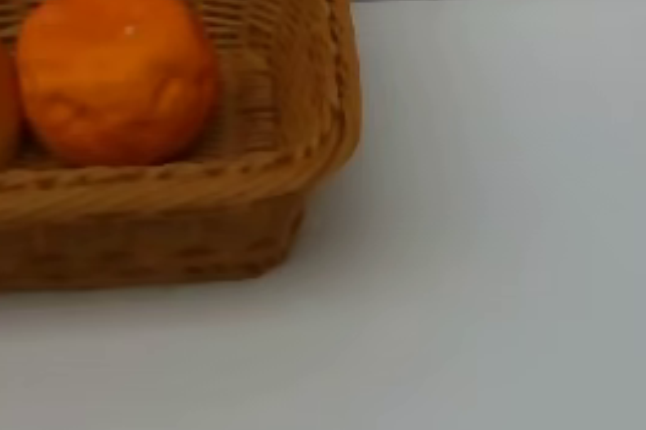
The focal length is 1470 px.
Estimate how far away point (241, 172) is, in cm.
47.5
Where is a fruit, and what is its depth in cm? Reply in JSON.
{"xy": [116, 54], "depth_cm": 51.6}
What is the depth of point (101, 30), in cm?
52.2
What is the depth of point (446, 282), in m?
0.53
